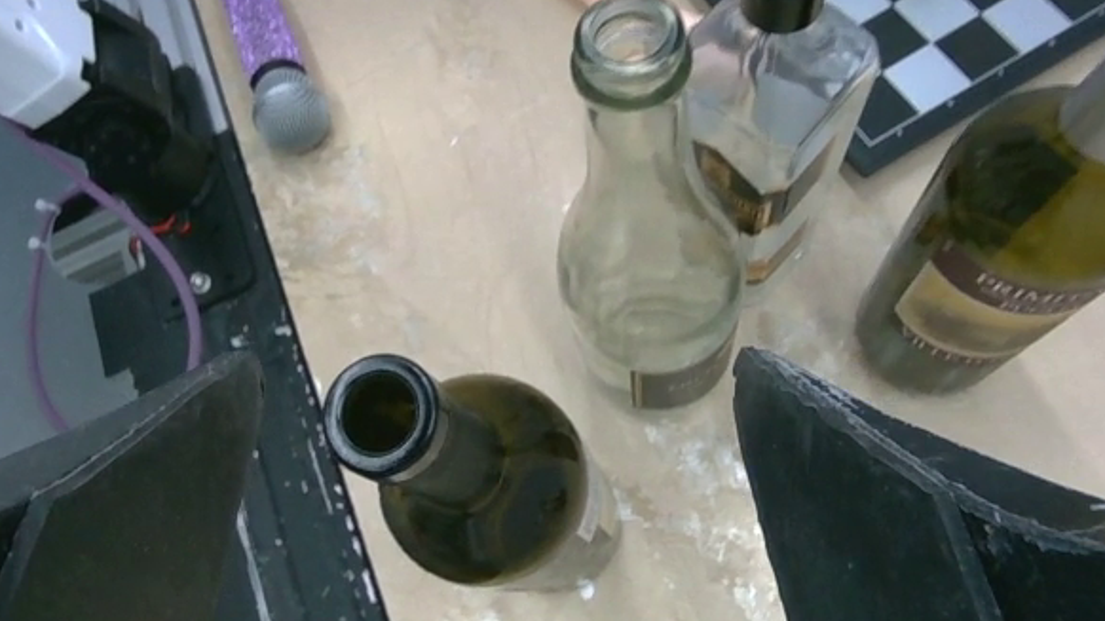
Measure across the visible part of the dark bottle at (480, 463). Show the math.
True span ≈ 7.0 cm
Edge pixels: (390, 529), (558, 408)
Span in pixels = √((558 - 390)² + (529 - 408)²) = 207 px
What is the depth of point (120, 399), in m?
0.529
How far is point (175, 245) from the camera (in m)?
0.564
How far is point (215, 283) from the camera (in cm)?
54.7
